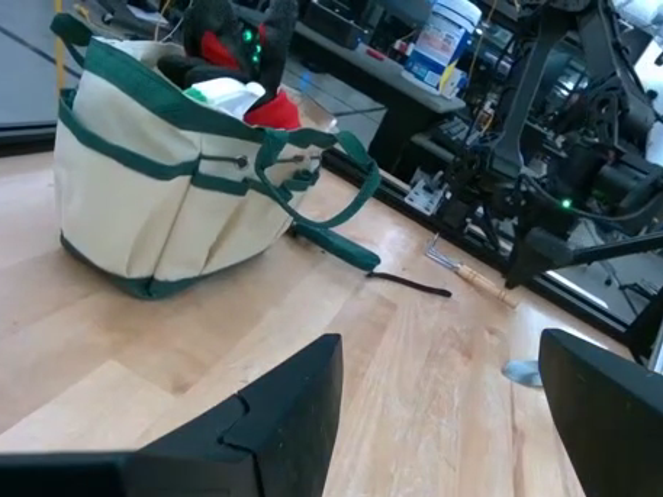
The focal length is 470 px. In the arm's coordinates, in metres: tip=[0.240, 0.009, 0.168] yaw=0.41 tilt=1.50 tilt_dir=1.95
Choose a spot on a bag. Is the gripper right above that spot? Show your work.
Bag: at (184, 181)
Going straight down, the gripper lands: below the image
Error right in the image ≈ -0.118 m
Error up in the image ≈ 0.190 m
Image right, in the arm's axes = (cos(yaw), sin(yaw)) = (cos(0.41), sin(0.41)) = (0.917, 0.399)
Image up, in the arm's axes = (-sin(yaw), cos(yaw)) = (-0.399, 0.917)
Move = error right × image right + error up × image up = -0.118 × (0.917, 0.399) + 0.190 × (-0.399, 0.917) = (-0.184, 0.127) m
New position = tip + move = (0.240, 0.009) + (-0.184, 0.127) = (0.056, 0.136) m
Length of the move = √((-0.184)² + 0.127²) = 0.224 m
Lined up (within 0.02 m)? 0.224 ≥ 0.02, so no
